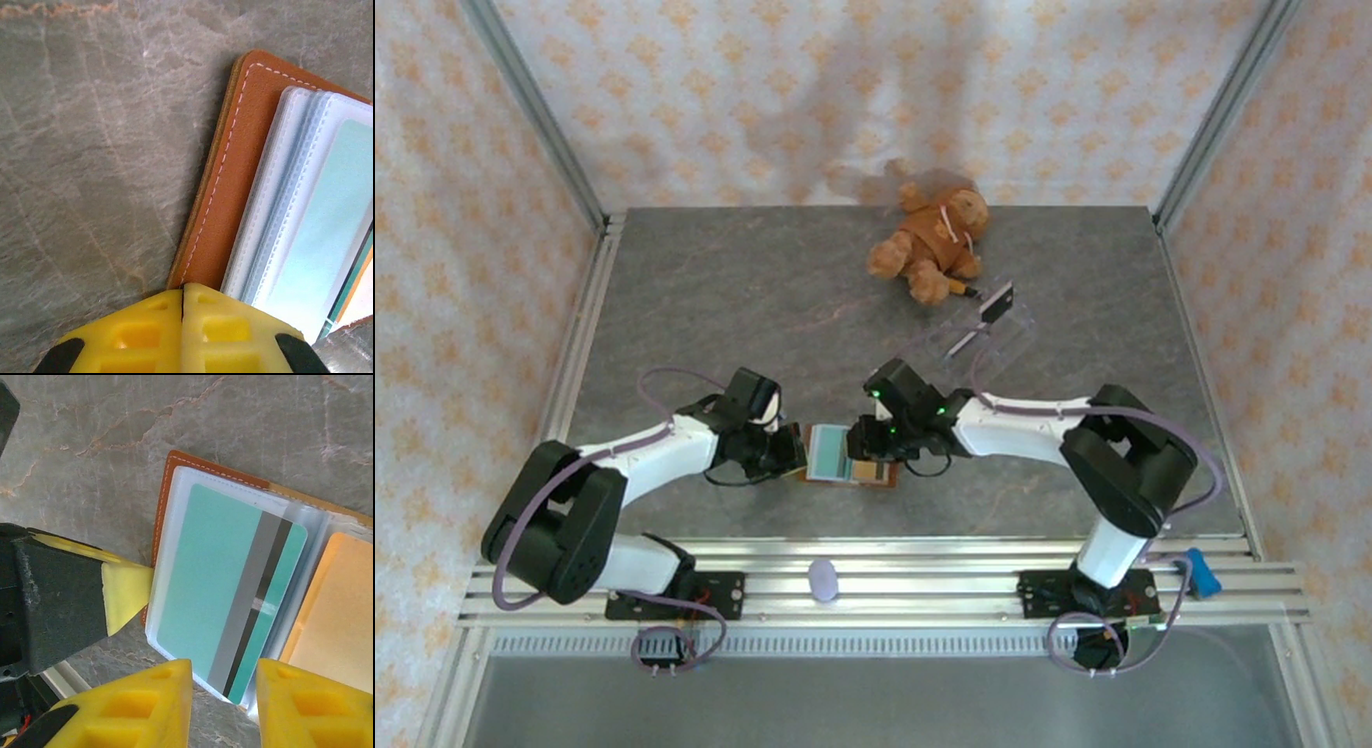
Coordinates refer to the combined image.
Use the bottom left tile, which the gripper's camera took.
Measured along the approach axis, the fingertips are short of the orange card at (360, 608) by 1.3 cm.
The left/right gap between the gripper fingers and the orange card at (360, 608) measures 4.4 cm to the right.
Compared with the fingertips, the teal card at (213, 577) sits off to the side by 0.5 cm to the left.
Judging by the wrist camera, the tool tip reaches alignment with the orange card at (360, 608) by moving up.
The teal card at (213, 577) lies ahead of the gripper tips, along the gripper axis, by 4.5 cm.
